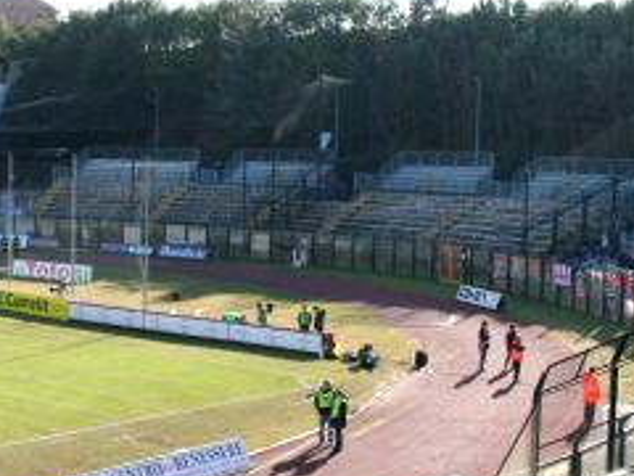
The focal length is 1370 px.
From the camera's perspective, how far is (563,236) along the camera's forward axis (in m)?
54.9

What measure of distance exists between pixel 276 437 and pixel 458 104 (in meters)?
47.4

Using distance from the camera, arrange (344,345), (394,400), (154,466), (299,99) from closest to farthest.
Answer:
1. (154,466)
2. (394,400)
3. (344,345)
4. (299,99)

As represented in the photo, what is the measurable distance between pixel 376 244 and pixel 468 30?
21.1 metres

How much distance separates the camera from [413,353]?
3933cm

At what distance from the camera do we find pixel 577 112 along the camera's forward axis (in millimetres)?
68225

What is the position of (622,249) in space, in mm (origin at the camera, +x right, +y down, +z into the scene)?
(10995, 413, 50229)

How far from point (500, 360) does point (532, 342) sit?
312 centimetres

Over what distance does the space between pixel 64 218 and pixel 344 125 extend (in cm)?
1644

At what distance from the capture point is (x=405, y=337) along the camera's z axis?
42.2 m

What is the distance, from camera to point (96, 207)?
73340 mm

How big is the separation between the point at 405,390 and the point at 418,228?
27.2 meters

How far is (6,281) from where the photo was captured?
5301 cm

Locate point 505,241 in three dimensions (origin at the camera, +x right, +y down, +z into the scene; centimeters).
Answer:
(765, 15, 5619)

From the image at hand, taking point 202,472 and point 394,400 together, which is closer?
point 202,472

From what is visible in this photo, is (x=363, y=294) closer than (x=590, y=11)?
Yes

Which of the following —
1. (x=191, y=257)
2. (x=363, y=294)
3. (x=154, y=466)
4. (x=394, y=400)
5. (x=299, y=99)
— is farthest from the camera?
(x=299, y=99)

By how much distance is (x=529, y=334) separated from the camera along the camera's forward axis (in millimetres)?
42365

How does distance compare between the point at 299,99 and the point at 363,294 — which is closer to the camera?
the point at 363,294

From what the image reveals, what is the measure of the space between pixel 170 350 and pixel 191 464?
14482 millimetres

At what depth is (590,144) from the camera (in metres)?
67.0

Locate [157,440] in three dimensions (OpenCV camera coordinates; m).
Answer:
(-3.25, 4.10, 27.77)
